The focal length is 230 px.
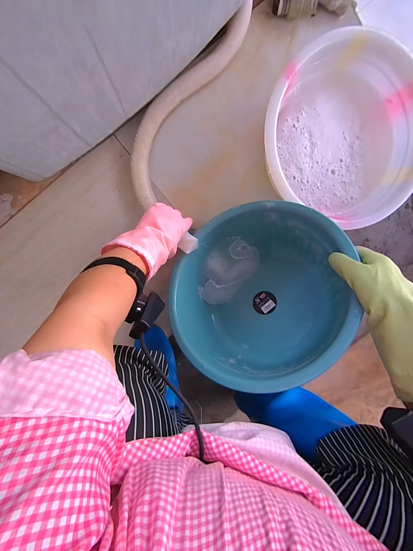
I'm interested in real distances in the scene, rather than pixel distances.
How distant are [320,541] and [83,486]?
0.200 m

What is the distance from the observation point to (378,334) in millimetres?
305

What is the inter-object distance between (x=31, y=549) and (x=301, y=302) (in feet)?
1.620

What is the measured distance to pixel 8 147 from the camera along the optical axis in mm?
313

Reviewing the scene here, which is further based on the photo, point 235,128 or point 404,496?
point 235,128

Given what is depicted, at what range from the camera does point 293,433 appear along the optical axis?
1.254 ft

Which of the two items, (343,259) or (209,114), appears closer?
(343,259)

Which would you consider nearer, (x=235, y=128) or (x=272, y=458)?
(x=272, y=458)

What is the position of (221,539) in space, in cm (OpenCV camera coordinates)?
(1.1, 19.1, 16.6)

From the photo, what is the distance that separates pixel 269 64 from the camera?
0.520m

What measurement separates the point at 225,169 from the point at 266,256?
23.3cm

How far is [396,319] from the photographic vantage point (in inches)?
11.22

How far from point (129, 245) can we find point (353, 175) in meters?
0.510

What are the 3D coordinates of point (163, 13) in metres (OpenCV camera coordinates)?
(-0.055, -0.336, 0.294)

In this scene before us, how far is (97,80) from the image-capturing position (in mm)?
310

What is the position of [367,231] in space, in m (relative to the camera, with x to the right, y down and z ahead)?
(0.404, -0.111, 0.574)

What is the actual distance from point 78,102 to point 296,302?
51.9cm

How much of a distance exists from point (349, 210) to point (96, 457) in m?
0.605

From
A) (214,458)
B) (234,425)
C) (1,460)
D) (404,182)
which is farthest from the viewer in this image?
(404,182)

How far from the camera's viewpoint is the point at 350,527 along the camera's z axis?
24.0 cm

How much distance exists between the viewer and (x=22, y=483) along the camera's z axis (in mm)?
122

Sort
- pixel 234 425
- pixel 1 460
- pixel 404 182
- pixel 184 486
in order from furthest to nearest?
pixel 404 182 → pixel 234 425 → pixel 184 486 → pixel 1 460

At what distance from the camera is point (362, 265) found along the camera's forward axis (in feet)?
1.045
